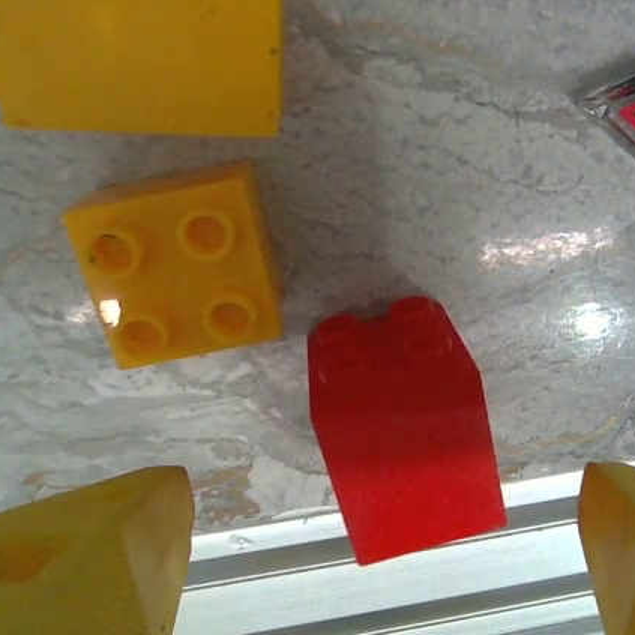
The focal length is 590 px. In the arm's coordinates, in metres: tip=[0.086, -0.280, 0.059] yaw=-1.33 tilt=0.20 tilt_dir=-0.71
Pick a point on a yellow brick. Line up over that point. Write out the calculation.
Yellow brick: at (135, 23)
Spot straight below the gripper: (370, 443)
Error right in the image ~ -0.033 m
Error up in the image ~ 0.070 m
Image right, in the arm's axes = (cos(yaw), sin(yaw)) = (cos(-1.33), sin(-1.33)) = (0.238, -0.971)
Image up, in the arm's axes = (-sin(yaw), cos(yaw)) = (0.971, 0.238)
Move = error right * image right + error up * image up = -0.033 * (0.238, -0.971) + 0.070 * (0.971, 0.238) = (0.060, 0.049) m
Target = tip + move = (0.086, -0.280) + (0.060, 0.049) = (0.146, -0.231) m
Distance to move = sqrt(0.060**2 + 0.049**2) = 0.077 m
Lined up before the move (within 0.02 m)? 0.077 >= 0.02, so no
